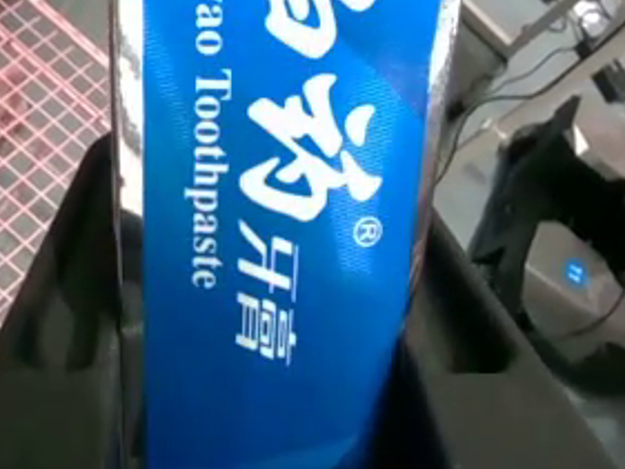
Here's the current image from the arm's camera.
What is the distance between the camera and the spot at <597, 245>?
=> 1.731 metres.
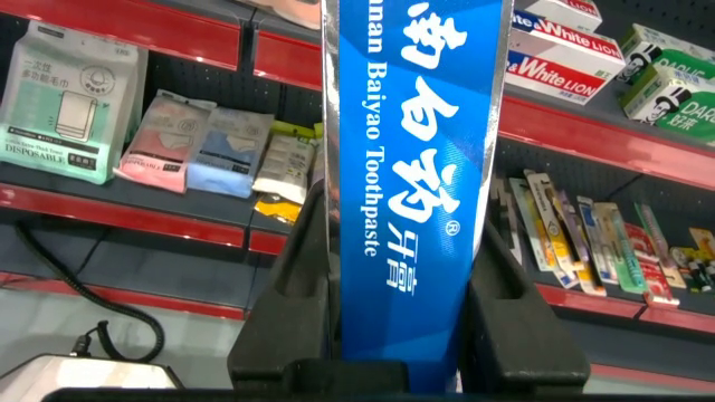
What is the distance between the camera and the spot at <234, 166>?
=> 0.693 metres.
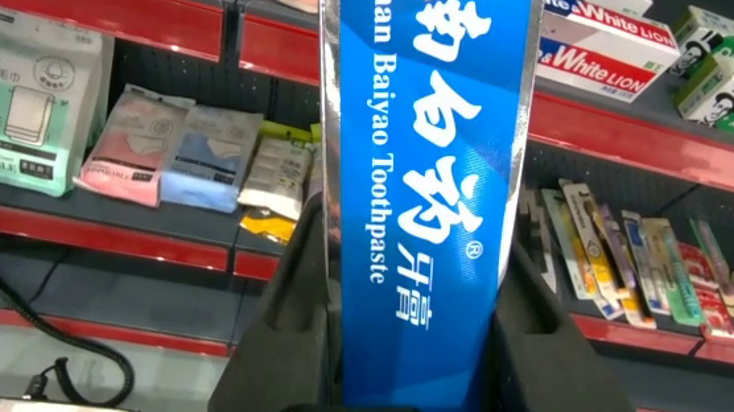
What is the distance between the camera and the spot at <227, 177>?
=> 0.691 metres.
